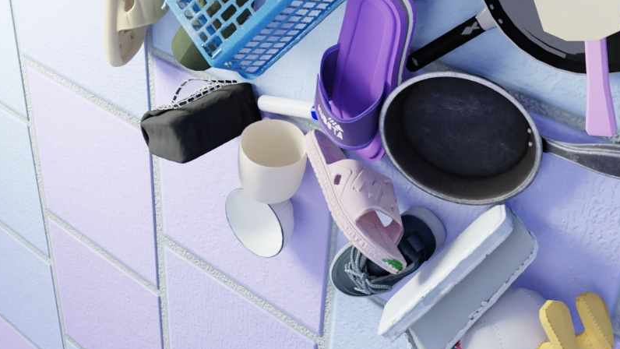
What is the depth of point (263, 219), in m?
1.066
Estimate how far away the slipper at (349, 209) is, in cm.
90.1
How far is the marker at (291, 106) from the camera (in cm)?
100.0
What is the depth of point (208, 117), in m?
0.981
